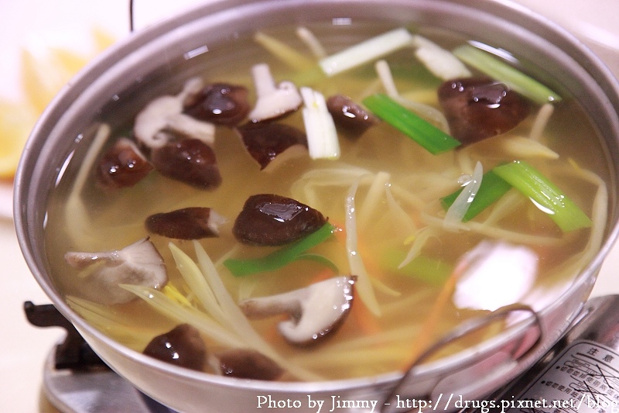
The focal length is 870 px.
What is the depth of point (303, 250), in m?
0.37
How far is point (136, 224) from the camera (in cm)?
39.3
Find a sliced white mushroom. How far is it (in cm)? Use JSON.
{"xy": [306, 308], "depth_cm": 34.7}
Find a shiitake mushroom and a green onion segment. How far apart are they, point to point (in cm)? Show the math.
Shiitake mushroom: pixel (275, 220), depth ≈ 36.2 cm
Green onion segment: pixel (281, 254), depth ≈ 37.0 cm
Gap in the image plane ≈ 1.5 cm
Depth gap = 37.0 − 36.2 = 0.8 cm
Distance = √(gap in the image plane² + depth gap²) = √(1.5² + 0.8²) = 1.7 cm
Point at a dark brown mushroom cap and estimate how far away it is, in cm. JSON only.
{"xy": [480, 108], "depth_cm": 40.3}
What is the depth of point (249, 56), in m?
0.48
